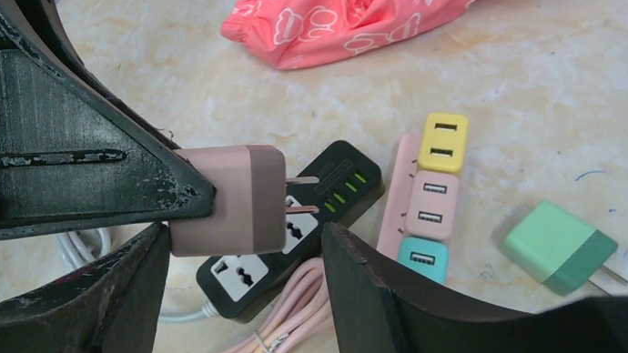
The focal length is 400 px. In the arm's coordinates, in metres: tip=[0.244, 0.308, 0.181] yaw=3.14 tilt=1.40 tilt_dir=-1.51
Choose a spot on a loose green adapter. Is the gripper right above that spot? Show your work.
Loose green adapter: at (561, 247)
Spot straight below the gripper: (252, 233)
Offset right in the image: about 0.149 m
Offset up in the image: about 0.021 m (measured parallel to the ground, though from here the point appears below the landing spot)
Image right, in the arm's axes = (cos(yaw), sin(yaw)) = (cos(3.14), sin(3.14)) = (-1.000, 0.002)
Image up, in the arm's axes = (-sin(yaw), cos(yaw)) = (-0.002, -1.000)
Move = offset right * image right + offset up * image up = 0.149 * (-1.000, 0.002) + 0.021 * (-0.002, -1.000) = (-0.149, -0.021) m
Goal = tip + move = (0.244, 0.308) + (-0.149, -0.021) = (0.095, 0.287) m
Distance to move = sqrt((-0.149)^2 + (-0.021)^2) = 0.150 m
Lined up (within 0.02 m)? 0.150 >= 0.02, so no
